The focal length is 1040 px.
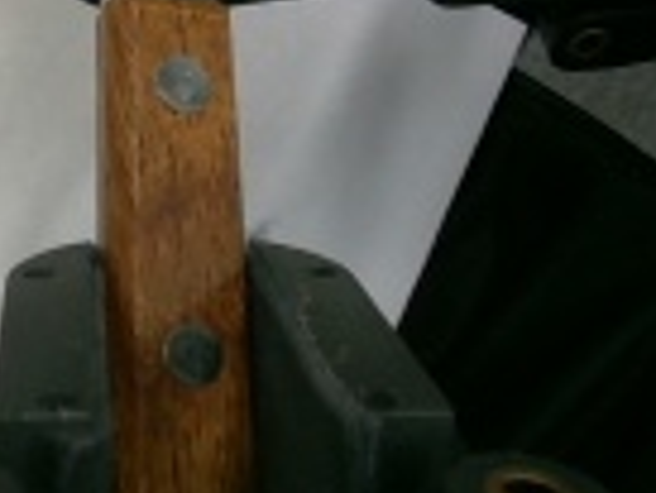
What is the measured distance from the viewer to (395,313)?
0.22 metres

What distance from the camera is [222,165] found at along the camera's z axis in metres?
0.09

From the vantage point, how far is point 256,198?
207 millimetres

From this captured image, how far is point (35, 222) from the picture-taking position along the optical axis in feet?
0.60

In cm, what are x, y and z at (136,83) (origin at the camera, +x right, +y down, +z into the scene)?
(-1.6, -1.4, 8.7)

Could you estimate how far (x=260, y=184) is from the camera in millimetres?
208

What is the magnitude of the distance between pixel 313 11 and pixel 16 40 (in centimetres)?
6.7

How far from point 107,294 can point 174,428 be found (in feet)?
0.04

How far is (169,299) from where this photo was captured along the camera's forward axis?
83 millimetres

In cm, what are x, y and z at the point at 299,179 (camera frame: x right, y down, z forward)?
(-0.7, -1.3, 21.4)

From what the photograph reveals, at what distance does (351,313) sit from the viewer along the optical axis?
8.2 cm

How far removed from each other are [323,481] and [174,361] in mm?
17

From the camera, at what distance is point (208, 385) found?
0.269 ft

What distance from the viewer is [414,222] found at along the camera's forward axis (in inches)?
8.82

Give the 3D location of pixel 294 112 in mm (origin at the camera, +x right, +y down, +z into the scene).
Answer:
(-8, -28, 218)
